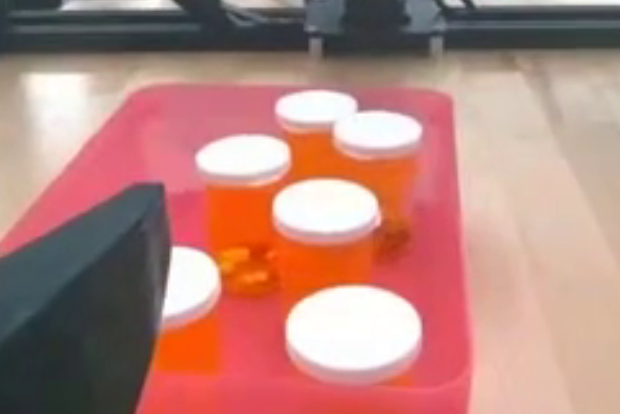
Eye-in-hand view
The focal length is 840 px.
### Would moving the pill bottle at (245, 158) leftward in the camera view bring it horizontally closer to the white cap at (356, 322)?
no

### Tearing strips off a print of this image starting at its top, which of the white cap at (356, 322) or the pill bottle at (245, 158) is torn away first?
the pill bottle

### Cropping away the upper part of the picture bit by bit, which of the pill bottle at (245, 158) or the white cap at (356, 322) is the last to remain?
the white cap

